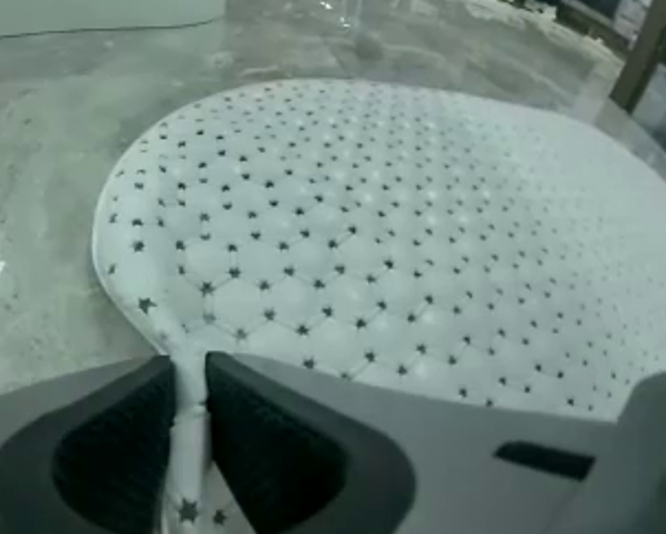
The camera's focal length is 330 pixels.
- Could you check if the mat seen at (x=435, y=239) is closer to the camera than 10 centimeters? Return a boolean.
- False
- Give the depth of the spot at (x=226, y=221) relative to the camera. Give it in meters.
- 0.146 meters
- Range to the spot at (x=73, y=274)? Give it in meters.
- 0.110 meters
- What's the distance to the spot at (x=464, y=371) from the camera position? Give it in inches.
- 5.6 inches
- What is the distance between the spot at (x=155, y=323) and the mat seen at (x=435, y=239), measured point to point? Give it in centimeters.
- 14.2 centimeters
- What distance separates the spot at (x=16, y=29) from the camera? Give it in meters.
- 0.217 meters
